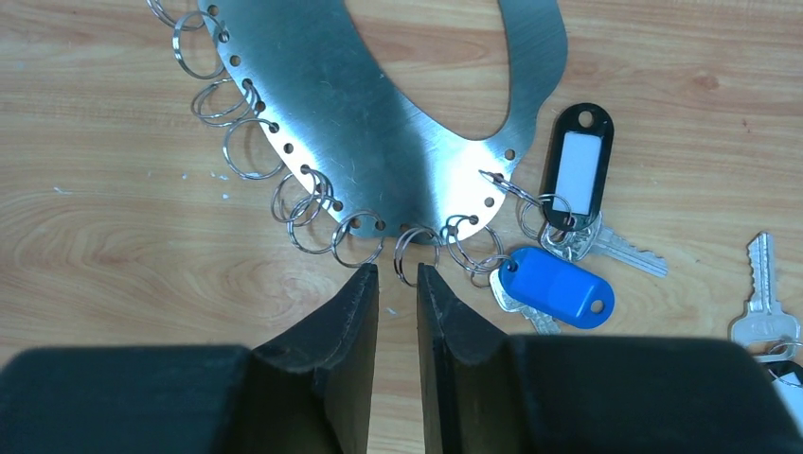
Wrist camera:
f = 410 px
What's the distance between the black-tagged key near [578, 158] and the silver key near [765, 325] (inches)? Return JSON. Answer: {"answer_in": 4.1}
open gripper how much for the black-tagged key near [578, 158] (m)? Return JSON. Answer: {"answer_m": 0.022}
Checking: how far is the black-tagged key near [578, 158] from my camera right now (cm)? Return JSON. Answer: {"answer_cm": 15.2}
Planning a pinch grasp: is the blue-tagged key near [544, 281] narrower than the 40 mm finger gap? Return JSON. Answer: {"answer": true}
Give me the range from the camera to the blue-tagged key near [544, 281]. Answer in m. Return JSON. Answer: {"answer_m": 0.158}
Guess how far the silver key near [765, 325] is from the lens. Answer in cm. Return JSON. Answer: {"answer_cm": 16.1}
